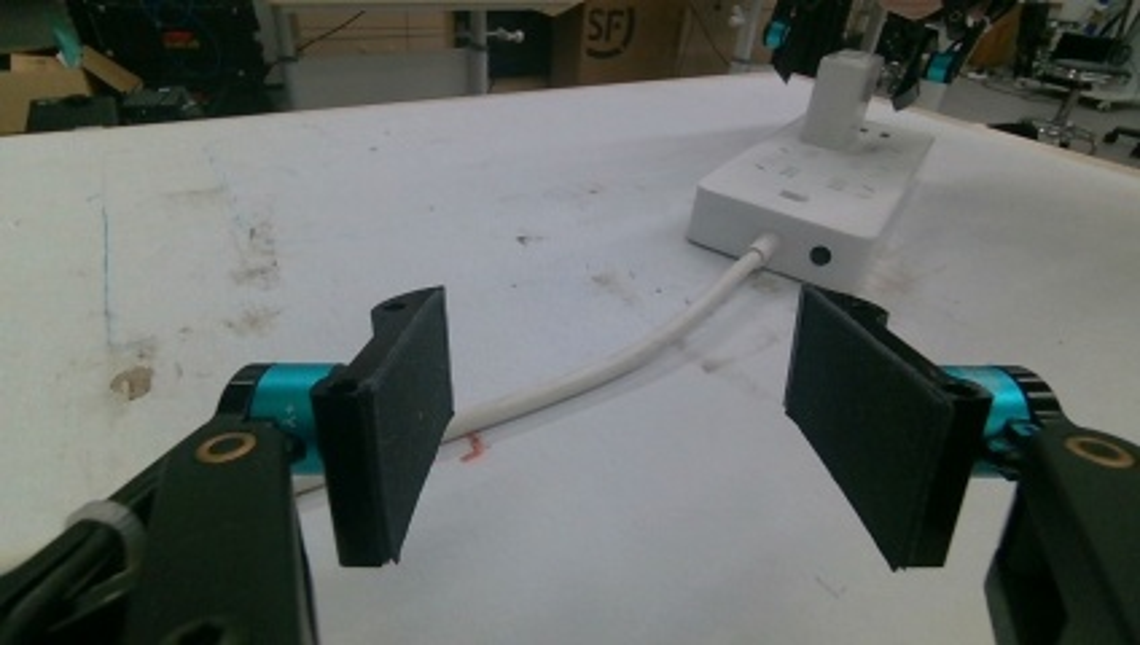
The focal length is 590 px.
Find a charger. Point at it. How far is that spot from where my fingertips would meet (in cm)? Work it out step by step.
Where the fingertips would meet: at (620, 360), depth ≈ 11.4 cm
Charger: at (840, 98), depth ≈ 34.3 cm
Forward = object depth - fingertip depth = 34.3 - 11.4 = 22.9 cm
Right of the fingertips ≈ 15.0 cm
Down from the fingertips ≈ -14.0 cm
Total distance = √(forward² + right² + down²) = √(22.9² + 15.0² + (-14.0)²) = 30.7 cm
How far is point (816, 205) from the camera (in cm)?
27.6
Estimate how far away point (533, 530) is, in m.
0.155
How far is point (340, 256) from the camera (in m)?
0.265
